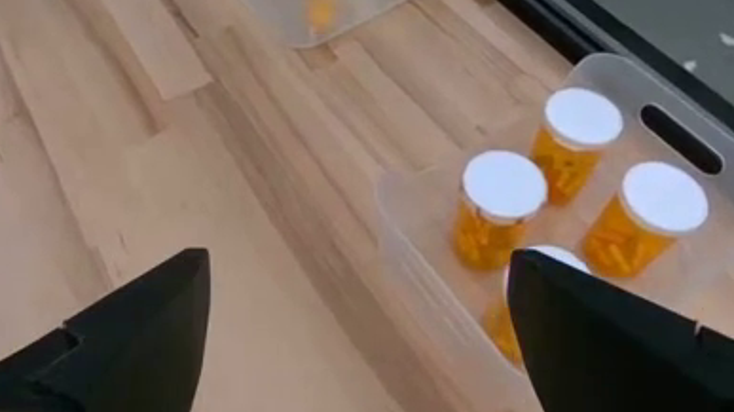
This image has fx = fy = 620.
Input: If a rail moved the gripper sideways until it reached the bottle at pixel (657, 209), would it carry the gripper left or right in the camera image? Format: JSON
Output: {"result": "right"}
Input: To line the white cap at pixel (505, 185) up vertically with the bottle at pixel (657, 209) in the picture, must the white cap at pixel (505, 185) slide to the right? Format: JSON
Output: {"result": "yes"}
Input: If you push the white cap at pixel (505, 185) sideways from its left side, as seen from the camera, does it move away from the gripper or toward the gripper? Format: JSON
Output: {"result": "away from the gripper"}
